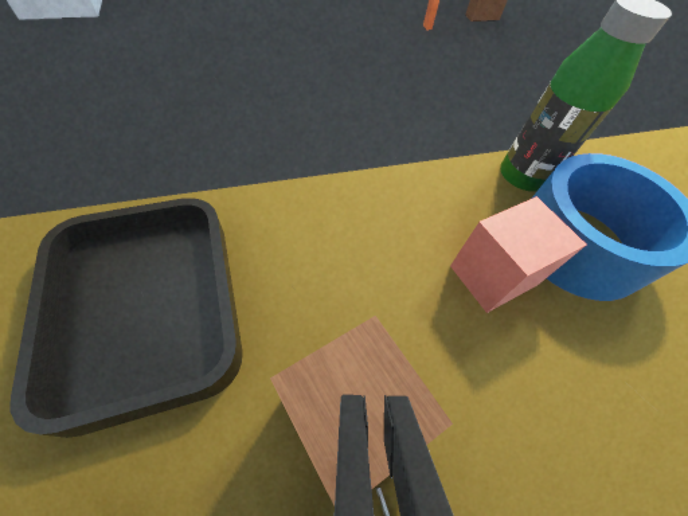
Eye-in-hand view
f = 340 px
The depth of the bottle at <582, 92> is 8.6 inches.
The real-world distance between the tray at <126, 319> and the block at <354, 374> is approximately 5.8 inches.
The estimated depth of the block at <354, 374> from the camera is 5.7 inches.
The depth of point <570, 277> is 9.0 inches.
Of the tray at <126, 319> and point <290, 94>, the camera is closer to the tray at <126, 319>.
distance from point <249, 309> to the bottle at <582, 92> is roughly 10.2 inches
